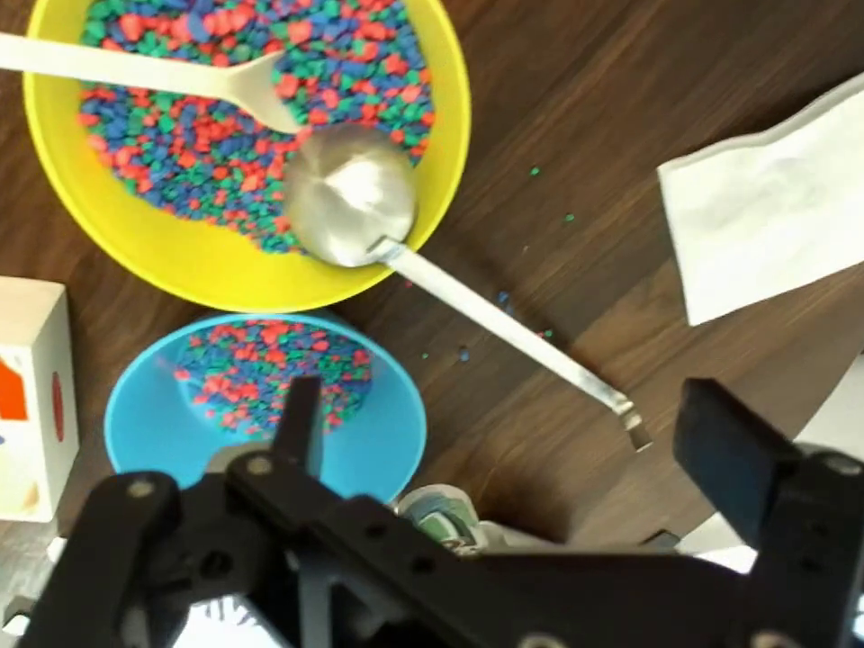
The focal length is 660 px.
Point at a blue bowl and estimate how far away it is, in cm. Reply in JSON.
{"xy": [378, 458], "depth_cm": 41.2}
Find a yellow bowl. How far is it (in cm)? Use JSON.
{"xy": [171, 260], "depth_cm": 31.0}
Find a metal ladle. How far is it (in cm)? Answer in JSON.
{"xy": [352, 194], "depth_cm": 28.8}
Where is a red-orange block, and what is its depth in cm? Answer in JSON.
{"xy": [5, 387], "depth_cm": 37.1}
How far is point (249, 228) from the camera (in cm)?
33.7
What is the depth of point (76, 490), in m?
0.47
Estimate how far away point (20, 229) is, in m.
0.35
